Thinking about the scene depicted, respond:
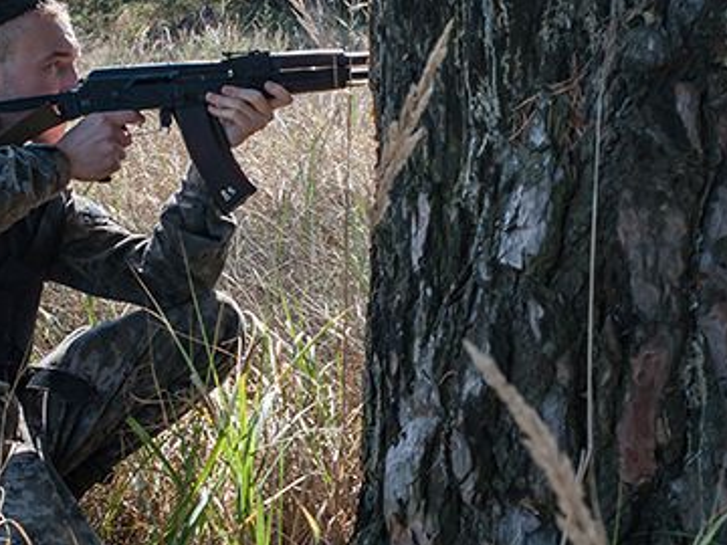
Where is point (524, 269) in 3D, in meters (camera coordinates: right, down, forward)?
(0.21, 0.00, 1.84)

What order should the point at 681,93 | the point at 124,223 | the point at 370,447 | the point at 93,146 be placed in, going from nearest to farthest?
the point at 681,93 < the point at 370,447 < the point at 93,146 < the point at 124,223

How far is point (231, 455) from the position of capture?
234cm

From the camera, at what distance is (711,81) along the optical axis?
1.74m

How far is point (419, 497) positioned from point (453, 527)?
0.22ft

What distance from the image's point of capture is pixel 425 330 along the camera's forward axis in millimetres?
1973

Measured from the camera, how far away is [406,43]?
1.96m

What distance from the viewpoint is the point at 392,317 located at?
6.69 feet

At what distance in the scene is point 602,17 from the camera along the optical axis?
176 cm

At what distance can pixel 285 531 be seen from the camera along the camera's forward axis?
247 centimetres

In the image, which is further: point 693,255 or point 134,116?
point 134,116

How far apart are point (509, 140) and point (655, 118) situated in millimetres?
196

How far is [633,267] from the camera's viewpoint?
1.78 metres

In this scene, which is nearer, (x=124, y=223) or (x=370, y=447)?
(x=370, y=447)

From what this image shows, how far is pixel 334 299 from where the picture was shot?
3.57 meters

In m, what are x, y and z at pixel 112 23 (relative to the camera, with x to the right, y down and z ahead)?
(-3.45, -3.42, 18.81)

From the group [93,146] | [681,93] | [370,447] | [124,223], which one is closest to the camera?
[681,93]

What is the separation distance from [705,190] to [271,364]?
1.22 metres

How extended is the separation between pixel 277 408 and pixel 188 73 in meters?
0.71

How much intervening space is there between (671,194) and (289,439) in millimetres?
1008

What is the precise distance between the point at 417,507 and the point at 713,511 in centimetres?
44

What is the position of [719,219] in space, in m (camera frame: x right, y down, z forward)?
(0.45, -0.07, 1.76)

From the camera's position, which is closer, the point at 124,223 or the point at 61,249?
the point at 61,249
